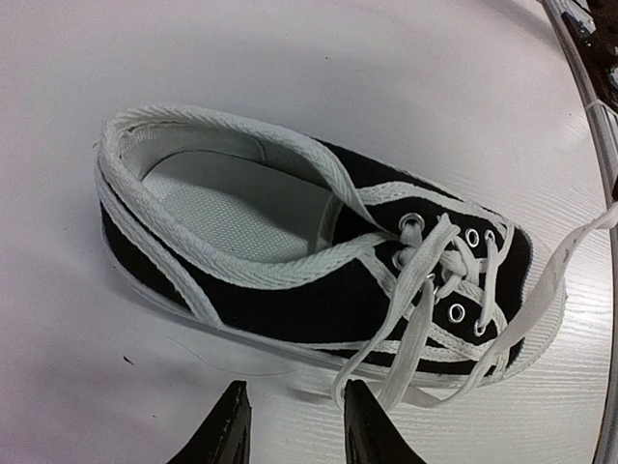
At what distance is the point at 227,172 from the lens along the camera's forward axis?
0.128 metres

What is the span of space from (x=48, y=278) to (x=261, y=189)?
0.413 ft

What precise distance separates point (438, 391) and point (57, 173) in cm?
25.1

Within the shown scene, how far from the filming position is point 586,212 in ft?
0.736

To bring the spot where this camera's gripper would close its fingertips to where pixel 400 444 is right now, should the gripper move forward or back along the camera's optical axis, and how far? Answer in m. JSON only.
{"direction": "back", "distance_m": 0.034}

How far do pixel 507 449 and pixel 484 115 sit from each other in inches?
9.72

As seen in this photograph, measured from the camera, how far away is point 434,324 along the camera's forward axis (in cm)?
11.9

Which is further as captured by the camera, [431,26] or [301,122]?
[431,26]

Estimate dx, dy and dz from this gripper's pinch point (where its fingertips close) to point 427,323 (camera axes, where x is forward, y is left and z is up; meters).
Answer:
(0.010, -0.043, 0.020)

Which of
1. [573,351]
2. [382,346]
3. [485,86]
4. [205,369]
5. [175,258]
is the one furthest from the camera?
[485,86]

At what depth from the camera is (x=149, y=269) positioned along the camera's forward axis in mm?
99

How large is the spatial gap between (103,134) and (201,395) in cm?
12.2

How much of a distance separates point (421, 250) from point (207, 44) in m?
0.194

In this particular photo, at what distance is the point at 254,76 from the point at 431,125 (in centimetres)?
12.4

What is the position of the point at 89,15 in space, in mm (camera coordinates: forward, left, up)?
(192, 171, 171)

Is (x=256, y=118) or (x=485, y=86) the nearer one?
(x=256, y=118)

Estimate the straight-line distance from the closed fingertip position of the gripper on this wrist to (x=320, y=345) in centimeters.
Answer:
2.1

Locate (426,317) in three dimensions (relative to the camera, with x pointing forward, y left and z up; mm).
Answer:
(103, -43, -31)

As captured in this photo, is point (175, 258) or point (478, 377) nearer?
point (175, 258)

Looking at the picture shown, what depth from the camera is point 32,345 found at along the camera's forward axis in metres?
0.126

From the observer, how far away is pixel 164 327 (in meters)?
0.145

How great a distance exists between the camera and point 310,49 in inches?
8.29

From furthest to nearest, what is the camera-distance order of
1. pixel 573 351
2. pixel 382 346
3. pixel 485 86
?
pixel 485 86 > pixel 573 351 > pixel 382 346

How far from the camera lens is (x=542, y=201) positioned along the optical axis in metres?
0.213

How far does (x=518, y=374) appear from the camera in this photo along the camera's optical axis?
0.168 m

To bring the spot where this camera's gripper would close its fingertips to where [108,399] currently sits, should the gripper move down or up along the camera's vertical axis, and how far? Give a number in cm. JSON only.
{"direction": "down", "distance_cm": 3.3}

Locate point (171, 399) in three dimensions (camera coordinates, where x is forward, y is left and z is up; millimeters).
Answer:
(135, 61, -83)
